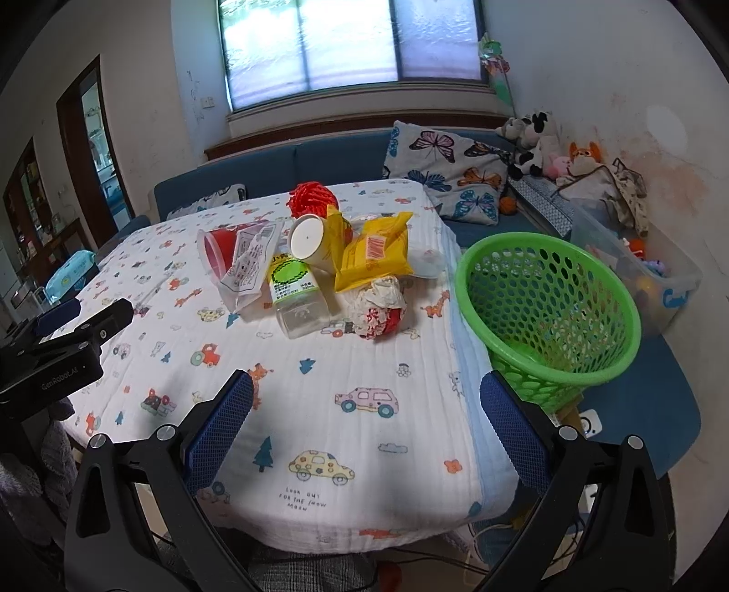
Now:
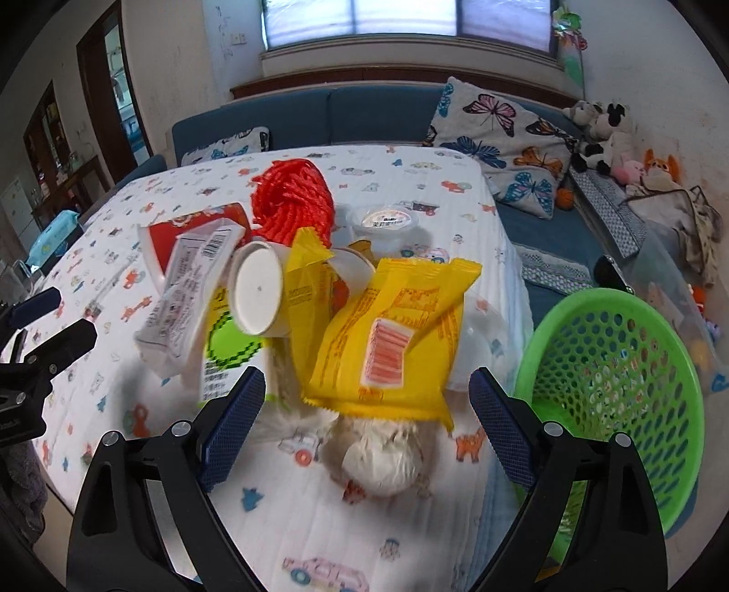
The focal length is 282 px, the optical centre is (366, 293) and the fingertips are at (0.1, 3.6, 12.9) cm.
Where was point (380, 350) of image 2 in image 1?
[372, 246]
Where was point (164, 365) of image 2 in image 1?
[236, 304]
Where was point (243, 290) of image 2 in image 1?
[295, 242]
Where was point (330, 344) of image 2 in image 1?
[348, 252]
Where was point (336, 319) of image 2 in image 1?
[348, 246]
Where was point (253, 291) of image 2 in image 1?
[303, 240]
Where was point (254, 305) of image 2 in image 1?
[304, 246]
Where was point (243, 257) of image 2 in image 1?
[297, 224]
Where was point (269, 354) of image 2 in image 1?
[312, 274]
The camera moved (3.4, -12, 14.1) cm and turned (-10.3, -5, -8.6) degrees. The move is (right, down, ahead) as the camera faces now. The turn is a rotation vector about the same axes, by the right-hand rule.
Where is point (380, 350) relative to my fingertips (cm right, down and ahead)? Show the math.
Same point in image 1: (372, 246)
Lens distortion: small
Without the rotation = (372, 246) rotated by (10.3, 5, 8.6) degrees = (409, 195)
Disparity in y = 195 - 350 = -155 px
Pixels from centre = 195 - 293 = -98 px
Depth = (focal length × move down - pixels from centre × move ahead) / disparity = (282 × (-12) - (-98) × 14.1) / (-155) = (-3384 - (-1381.8)) / (-155) = -2002.2 / (-155) = 12.9 cm
Right of the camera = (x - centre x) × depth / focal length = (380 - 366) × 12.9 / 282 = 0.6 cm
Down from the camera = (y - centre y) × depth / focal length = (350 - 293) × 12.9 / 282 = 2.6 cm
Offset = (right, down, depth) - fingertips = (0.6, 2.6, 12.9) - (0.1, 3.6, 12.9) = (0.5, -1.0, 0.0) cm
Between the fingers? yes
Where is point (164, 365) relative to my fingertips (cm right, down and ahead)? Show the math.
Same point in image 1: (236, 304)
Lens distortion: too large to triangulate
Depth ≈ 16.5 cm
Right of the camera ≈ -15.1 cm
Down from the camera ≈ 5.4 cm
Offset = (right, down, depth) - fingertips = (-15.1, 5.4, 16.5) - (0.1, 3.6, 12.9) = (-15.2, 1.8, 3.6) cm
Between the fingers? no
